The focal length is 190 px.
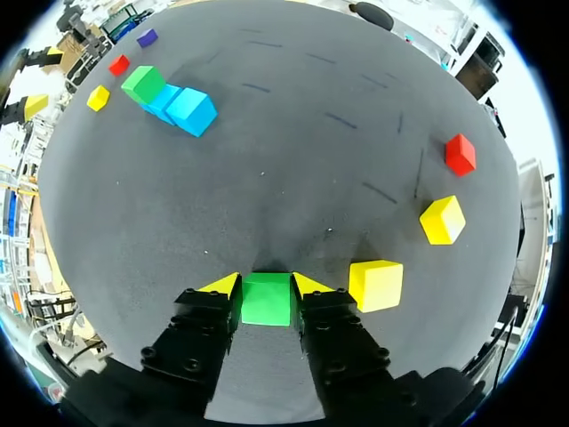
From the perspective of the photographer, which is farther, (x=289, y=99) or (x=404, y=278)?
(x=289, y=99)

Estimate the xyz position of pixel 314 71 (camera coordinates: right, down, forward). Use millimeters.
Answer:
(45, -145, 159)

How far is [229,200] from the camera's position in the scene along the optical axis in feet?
0.469

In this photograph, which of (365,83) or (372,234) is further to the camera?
(365,83)

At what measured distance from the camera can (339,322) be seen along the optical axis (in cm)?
6.2

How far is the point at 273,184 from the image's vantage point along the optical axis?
142mm

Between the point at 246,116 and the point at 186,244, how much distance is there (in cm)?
12.2

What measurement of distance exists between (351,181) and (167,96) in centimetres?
18.0

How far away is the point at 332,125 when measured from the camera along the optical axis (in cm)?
14.7

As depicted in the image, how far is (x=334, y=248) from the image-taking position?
5.19 inches

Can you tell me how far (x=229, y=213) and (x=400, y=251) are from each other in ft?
0.470

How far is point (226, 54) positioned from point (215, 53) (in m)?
0.018

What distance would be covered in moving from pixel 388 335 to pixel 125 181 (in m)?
0.300

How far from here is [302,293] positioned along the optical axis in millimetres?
78

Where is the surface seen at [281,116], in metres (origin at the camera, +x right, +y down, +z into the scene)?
(0.008, -0.079, 0.152)

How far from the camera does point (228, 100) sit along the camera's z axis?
15.9 centimetres

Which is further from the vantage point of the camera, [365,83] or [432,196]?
[365,83]

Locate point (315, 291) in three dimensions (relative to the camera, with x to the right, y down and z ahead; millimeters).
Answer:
(20, 39, 79)

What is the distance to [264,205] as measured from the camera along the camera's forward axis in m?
0.140

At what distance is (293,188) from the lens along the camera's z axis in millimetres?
141

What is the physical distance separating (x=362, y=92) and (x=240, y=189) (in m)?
0.157
